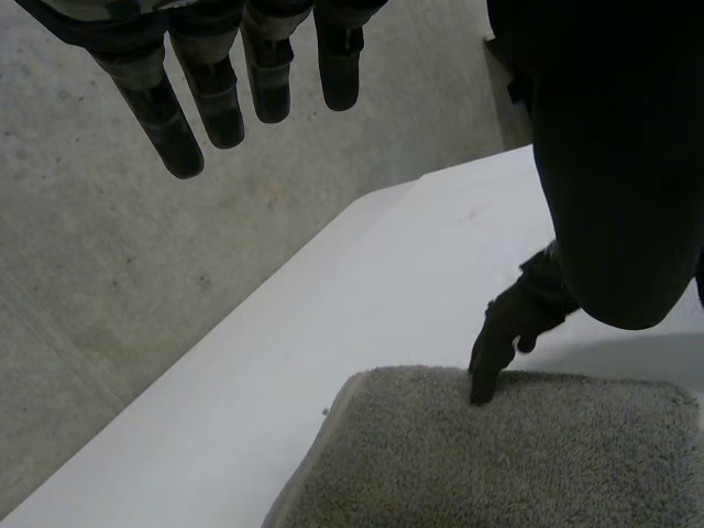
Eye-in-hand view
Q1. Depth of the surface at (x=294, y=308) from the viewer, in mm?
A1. 621 mm

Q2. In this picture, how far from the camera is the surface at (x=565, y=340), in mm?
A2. 326 mm

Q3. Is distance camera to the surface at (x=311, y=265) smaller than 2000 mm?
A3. Yes

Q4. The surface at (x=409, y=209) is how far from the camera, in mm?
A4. 746 mm

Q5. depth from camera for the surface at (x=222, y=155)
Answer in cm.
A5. 76.8 cm

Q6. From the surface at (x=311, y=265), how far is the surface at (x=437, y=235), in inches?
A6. 9.7 in

